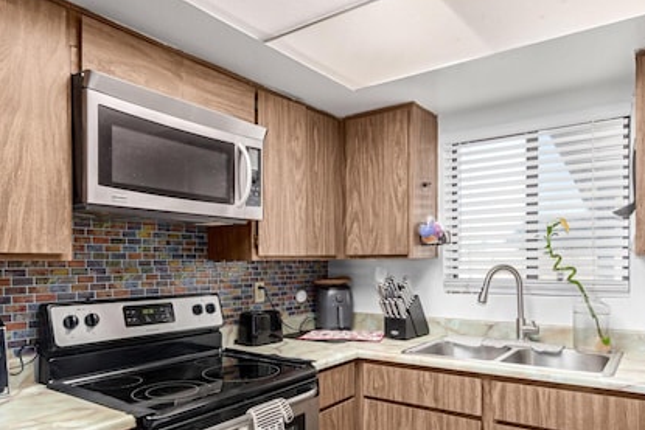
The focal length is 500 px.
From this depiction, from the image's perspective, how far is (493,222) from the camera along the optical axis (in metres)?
2.58

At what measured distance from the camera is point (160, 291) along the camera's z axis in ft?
7.11

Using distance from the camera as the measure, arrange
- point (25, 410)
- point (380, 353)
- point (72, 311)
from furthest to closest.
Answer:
point (380, 353)
point (72, 311)
point (25, 410)

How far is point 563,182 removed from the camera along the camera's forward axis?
237 cm

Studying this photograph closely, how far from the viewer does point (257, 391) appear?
5.39ft

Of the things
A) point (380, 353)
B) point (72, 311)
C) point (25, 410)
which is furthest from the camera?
point (380, 353)

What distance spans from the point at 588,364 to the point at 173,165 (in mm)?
1882

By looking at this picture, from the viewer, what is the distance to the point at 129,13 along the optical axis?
1.67m

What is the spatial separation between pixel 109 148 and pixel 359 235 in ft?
4.61

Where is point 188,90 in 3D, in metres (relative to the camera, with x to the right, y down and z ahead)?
(-0.51, -0.47, 1.96)

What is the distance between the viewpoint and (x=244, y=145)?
206cm

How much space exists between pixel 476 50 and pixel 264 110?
3.12 ft

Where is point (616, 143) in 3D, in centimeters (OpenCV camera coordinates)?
(135, -33, 225)

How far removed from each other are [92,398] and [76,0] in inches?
47.9

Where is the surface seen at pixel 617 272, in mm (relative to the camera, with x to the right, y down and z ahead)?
(1357, 265, 2213)

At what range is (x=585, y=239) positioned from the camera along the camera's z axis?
2.30 meters

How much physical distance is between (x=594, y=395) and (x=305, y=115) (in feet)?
5.81

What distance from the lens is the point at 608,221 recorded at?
2.26 meters

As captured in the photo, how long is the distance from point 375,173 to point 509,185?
27.3 inches

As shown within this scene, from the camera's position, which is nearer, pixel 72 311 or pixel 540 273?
pixel 72 311

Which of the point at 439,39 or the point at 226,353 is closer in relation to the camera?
the point at 439,39

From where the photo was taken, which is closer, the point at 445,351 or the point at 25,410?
the point at 25,410

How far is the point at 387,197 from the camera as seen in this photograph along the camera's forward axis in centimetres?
259
